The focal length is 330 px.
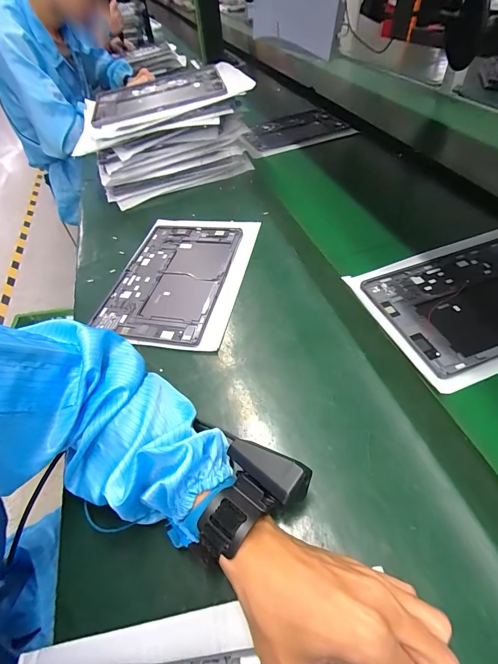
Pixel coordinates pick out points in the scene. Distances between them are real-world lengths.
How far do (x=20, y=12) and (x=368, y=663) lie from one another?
1461 millimetres

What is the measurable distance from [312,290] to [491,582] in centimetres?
33.7

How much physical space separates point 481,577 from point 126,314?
0.464m

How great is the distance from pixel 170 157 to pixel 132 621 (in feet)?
2.325

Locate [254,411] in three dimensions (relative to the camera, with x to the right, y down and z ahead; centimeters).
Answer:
(0.6, 8.7, 35.8)

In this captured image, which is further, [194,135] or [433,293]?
[194,135]

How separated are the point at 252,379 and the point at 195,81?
633 mm

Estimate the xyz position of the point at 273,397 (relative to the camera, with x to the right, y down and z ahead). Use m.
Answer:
(0.028, 0.073, 0.363)

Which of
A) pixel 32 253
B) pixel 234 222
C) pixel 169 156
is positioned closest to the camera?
pixel 234 222

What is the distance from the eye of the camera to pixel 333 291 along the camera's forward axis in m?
0.451

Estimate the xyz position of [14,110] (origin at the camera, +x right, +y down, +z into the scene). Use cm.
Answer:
(-72.4, -68.3, 100.4)

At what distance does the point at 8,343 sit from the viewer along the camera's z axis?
254mm

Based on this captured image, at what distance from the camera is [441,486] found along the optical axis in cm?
28.4

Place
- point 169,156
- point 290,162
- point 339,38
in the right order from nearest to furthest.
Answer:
point 169,156
point 290,162
point 339,38

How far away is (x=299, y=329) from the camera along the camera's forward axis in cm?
41.5

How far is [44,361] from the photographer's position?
0.275 metres

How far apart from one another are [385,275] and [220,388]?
28.3 cm

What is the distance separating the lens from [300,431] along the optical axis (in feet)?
1.098

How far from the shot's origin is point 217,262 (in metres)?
0.519

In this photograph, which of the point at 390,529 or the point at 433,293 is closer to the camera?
the point at 390,529

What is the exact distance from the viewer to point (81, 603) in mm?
267

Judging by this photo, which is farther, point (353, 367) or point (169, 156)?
point (169, 156)

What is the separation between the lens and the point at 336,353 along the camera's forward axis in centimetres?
38.3
